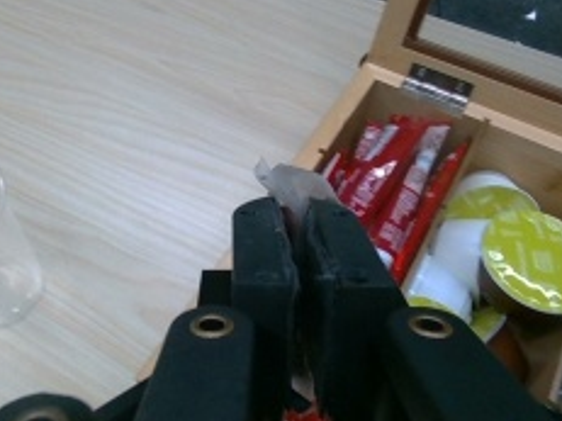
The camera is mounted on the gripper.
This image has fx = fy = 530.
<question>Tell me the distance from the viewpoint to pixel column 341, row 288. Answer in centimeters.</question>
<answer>7.8</answer>
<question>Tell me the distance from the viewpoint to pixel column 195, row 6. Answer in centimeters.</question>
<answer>47.3</answer>
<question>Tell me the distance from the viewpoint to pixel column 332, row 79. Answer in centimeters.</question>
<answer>42.8</answer>
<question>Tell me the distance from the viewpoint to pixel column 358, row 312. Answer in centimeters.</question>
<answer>7.9</answer>
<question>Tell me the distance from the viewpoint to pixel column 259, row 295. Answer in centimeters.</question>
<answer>8.0</answer>
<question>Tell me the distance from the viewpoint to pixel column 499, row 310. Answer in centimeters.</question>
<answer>25.9</answer>
